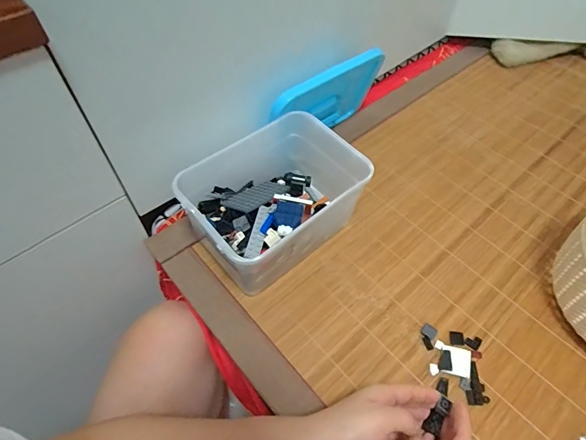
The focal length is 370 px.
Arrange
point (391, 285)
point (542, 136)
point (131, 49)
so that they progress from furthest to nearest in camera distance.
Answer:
point (542, 136), point (391, 285), point (131, 49)

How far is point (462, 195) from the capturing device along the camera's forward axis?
0.595 metres

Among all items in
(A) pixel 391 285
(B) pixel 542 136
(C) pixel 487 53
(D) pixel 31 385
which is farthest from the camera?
(C) pixel 487 53

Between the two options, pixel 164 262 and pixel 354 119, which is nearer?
pixel 164 262

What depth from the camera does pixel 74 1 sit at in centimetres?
25.6

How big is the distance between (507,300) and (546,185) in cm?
24.5

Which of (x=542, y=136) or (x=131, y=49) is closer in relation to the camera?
(x=131, y=49)

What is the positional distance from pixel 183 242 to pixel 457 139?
50.2 cm

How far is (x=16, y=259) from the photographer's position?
0.421 metres

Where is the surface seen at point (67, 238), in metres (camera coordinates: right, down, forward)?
(-0.268, 0.023, 0.451)

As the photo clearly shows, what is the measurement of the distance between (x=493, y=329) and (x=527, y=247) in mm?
152

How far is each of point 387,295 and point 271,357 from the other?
171 millimetres

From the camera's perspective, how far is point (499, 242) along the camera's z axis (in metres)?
0.548

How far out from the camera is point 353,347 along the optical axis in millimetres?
454

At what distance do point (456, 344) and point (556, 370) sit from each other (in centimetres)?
11.9

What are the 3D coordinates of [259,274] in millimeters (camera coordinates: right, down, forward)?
(-39, 64, 443)

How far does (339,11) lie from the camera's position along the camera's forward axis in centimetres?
53.0

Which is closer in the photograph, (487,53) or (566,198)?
(566,198)

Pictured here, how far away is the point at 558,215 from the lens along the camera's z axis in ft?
1.906

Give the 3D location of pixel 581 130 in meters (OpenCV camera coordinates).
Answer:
(0.544, -0.169, 0.695)

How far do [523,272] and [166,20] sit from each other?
1.789 feet

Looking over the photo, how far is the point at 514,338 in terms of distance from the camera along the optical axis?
0.463 metres

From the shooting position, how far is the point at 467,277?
513 millimetres
